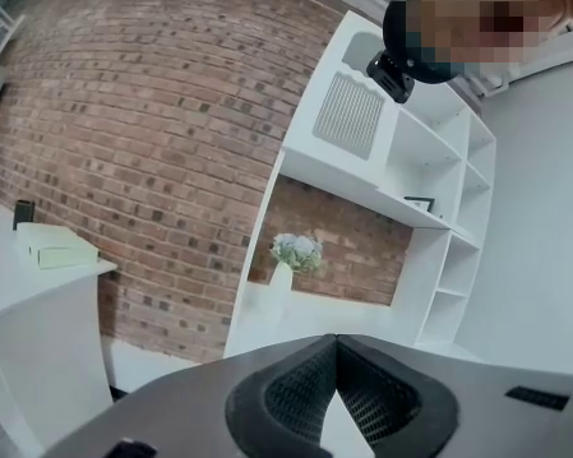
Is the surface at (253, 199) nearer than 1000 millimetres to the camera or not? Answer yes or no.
yes
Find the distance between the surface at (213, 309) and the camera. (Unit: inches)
30.7 inches
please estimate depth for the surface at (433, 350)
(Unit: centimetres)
55.9 centimetres
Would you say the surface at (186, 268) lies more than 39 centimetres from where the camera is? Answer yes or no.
yes
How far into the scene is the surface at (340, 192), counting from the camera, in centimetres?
70.7 centimetres
